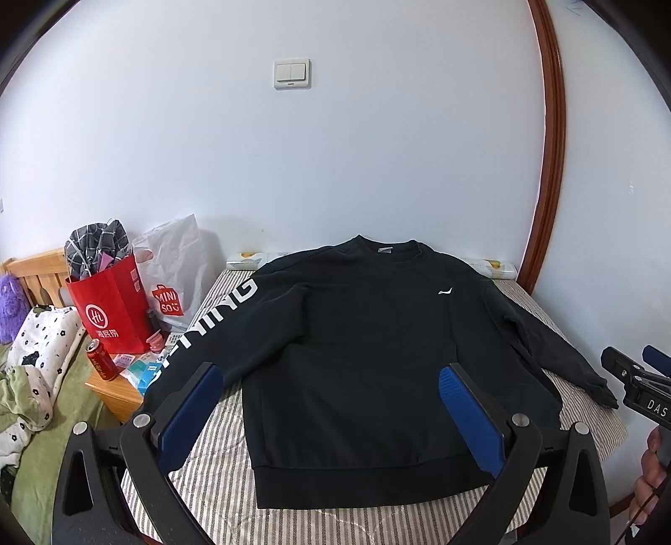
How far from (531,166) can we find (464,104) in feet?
1.009

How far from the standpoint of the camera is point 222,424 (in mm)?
310

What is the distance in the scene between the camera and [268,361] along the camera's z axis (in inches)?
15.84

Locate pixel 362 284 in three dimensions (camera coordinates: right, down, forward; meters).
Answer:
(0.071, -0.018, 0.615)

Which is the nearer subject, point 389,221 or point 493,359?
point 493,359

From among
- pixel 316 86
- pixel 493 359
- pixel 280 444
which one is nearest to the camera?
pixel 280 444

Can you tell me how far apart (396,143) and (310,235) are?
13.58 inches

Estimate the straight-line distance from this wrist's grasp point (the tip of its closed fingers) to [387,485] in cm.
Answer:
23.3

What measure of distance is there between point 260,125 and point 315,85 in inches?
6.94

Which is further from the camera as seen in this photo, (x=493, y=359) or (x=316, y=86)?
(x=316, y=86)

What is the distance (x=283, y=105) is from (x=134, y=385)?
0.811 meters

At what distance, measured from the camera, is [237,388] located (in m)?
0.367

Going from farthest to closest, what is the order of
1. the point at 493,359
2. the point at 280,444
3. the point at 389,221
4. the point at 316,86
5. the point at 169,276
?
the point at 389,221
the point at 169,276
the point at 316,86
the point at 493,359
the point at 280,444

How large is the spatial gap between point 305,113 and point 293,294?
450 mm

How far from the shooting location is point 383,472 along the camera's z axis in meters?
0.254

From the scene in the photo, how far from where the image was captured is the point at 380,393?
35.4 centimetres

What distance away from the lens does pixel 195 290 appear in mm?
646

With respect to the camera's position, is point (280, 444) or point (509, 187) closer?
point (280, 444)

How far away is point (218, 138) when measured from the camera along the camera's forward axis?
54.8 cm

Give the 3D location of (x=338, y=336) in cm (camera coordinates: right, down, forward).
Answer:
(1.0, 8.1, 46.6)

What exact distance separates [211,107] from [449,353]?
80.2 cm

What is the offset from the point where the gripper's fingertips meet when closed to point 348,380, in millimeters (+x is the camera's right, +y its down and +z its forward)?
(24, 99, 243)

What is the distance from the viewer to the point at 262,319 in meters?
0.478

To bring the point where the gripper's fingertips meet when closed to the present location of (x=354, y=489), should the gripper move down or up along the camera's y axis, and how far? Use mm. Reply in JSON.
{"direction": "down", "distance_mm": 196}

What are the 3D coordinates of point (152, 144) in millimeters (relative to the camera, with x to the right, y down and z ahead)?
(-523, -429, 525)

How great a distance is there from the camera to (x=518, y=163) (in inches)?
22.77

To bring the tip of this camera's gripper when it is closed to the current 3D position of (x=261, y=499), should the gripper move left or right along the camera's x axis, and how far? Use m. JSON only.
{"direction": "left", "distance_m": 0.080}
